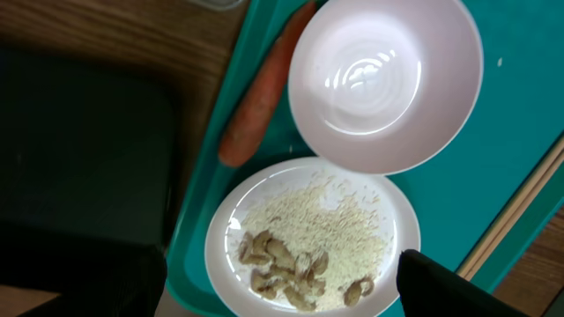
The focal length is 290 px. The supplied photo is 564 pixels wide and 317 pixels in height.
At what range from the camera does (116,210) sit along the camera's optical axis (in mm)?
250

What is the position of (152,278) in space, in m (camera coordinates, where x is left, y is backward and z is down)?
(0.040, -0.087, 0.037)

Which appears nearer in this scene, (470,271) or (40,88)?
(40,88)

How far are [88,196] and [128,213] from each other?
0.04 m

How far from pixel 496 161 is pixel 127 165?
314 millimetres

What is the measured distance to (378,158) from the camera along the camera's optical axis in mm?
208

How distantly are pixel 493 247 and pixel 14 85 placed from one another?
43.1 centimetres

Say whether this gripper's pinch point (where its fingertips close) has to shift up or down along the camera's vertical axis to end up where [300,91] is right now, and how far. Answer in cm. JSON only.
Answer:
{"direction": "up", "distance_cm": 8.1}

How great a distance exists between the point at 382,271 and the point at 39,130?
32.1cm

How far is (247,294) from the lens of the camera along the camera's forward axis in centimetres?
27.2

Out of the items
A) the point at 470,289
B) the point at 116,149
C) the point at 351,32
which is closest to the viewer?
the point at 470,289

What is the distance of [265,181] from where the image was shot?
9.48 inches

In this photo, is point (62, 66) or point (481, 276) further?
point (481, 276)

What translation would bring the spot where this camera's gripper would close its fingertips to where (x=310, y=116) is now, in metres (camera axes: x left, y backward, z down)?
(-0.021, -0.112, -0.064)

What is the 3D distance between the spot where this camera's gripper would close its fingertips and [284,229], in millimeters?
154

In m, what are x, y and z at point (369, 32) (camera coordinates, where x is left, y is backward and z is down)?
(-0.063, -0.206, -0.092)

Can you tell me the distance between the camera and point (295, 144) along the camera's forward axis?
0.23 metres

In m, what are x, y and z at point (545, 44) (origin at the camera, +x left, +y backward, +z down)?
(-0.197, -0.214, -0.086)

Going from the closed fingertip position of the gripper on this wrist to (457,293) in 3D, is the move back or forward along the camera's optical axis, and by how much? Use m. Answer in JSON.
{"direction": "back", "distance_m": 0.030}

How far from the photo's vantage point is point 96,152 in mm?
233

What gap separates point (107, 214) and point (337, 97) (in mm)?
222

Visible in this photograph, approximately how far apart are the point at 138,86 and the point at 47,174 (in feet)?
0.37

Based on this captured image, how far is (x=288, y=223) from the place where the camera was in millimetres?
246

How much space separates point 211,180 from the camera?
24.2cm

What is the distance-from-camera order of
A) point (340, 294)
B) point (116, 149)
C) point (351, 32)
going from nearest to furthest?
1. point (351, 32)
2. point (116, 149)
3. point (340, 294)

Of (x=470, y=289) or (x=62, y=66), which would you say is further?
(x=62, y=66)

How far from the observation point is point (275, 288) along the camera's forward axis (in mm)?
271
